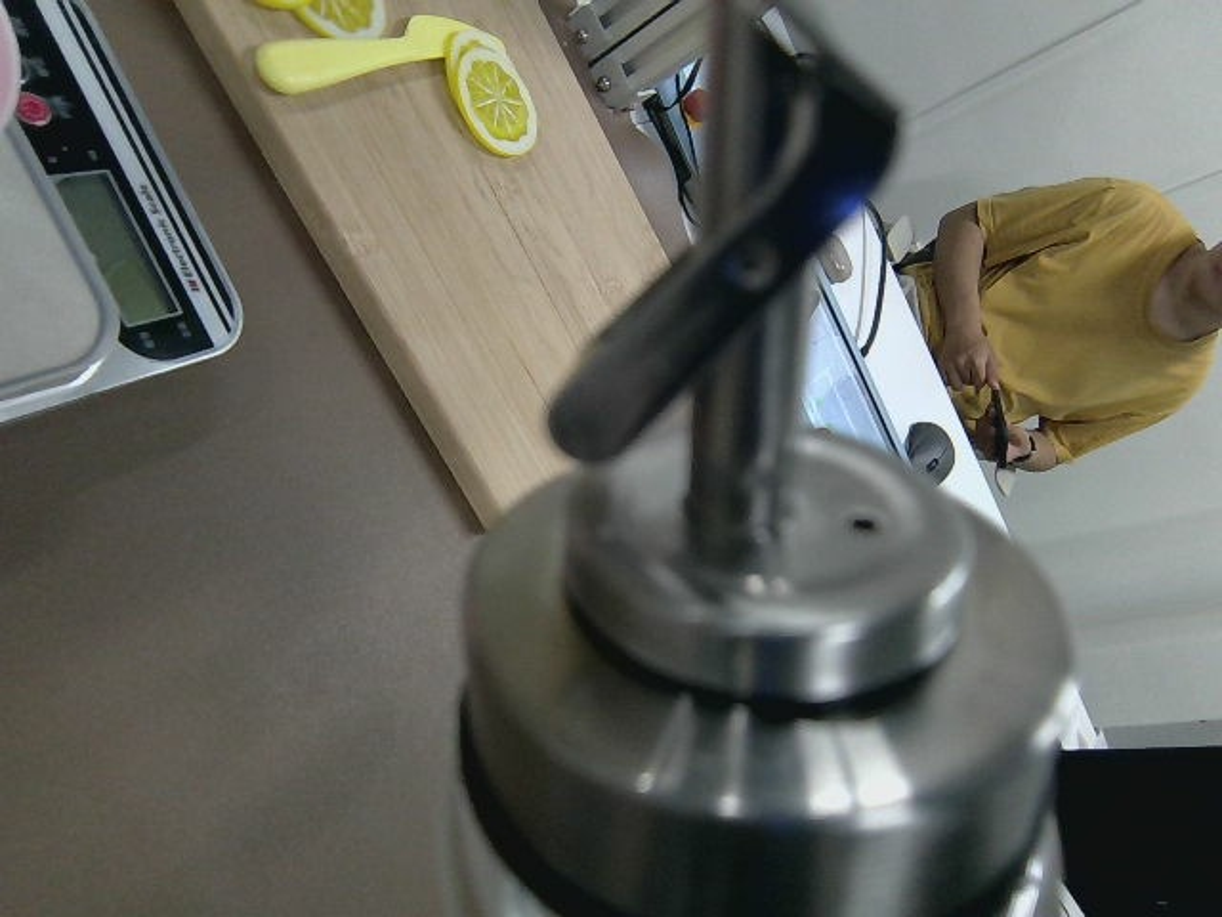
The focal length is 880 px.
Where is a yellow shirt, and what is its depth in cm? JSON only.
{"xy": [1079, 253], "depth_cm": 160.4}
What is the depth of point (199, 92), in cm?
36.5
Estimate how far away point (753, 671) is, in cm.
12.0
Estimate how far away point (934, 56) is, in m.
2.17
